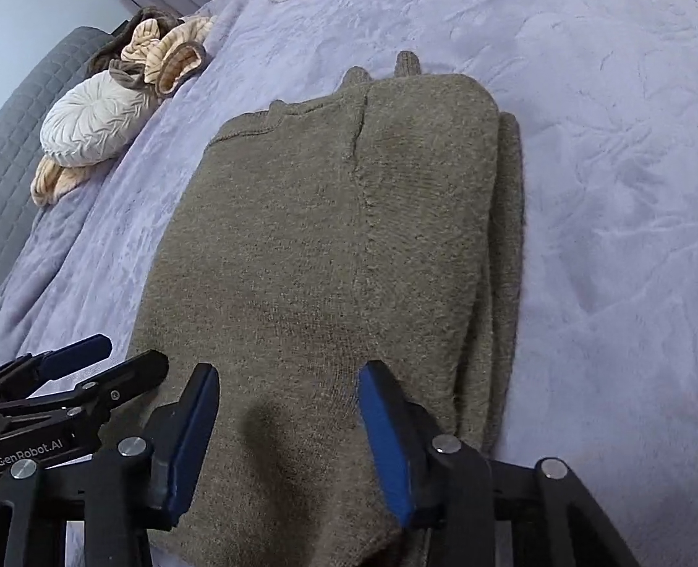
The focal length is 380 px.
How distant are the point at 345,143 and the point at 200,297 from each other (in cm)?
10.4

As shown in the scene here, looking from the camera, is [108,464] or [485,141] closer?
[108,464]

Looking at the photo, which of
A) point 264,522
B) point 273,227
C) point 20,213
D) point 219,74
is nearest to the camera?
point 264,522

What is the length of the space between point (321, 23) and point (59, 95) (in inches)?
55.57

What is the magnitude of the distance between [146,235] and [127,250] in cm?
4.7

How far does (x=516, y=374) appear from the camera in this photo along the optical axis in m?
0.115

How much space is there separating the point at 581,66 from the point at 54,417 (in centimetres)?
29.5

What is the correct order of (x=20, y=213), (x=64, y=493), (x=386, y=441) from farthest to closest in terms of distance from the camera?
(x=20, y=213) > (x=386, y=441) > (x=64, y=493)

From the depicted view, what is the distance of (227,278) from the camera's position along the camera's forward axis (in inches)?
6.96

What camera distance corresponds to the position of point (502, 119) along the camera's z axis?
15.2 cm

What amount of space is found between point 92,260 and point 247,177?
1.304ft

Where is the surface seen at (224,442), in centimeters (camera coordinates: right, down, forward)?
(-4.9, 6.6, 14.0)

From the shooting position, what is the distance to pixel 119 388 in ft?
0.500

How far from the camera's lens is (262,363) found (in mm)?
149

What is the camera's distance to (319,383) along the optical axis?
0.134 meters

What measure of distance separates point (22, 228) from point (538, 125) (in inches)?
56.21

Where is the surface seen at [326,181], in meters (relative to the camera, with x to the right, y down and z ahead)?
(-0.009, -0.046, 0.169)

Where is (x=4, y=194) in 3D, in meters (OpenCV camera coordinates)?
(-1.188, -0.317, 0.893)

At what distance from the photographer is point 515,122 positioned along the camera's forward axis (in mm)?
152

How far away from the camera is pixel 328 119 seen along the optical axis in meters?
0.190

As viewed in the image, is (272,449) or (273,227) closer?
(272,449)

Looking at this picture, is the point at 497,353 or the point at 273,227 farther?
the point at 273,227

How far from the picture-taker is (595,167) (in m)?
0.123
